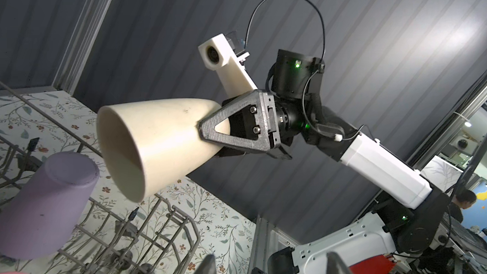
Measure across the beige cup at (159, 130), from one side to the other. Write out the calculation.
Physical size ≈ 7.1 cm
Edges: (156, 100), (166, 185)
Apparent size = sqrt((166 - 156)^2 + (185 - 100)^2) = 86 px
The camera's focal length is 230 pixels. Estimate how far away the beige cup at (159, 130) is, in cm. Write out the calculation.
Depth = focal length * physical size / apparent size = 230 * 7.1 / 86 = 19.0 cm
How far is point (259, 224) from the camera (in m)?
0.774
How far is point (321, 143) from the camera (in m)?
0.347
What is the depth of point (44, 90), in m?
0.649
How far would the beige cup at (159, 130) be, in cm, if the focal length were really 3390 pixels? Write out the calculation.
Depth = focal length * physical size / apparent size = 3390 * 7.1 / 86 = 279.9 cm
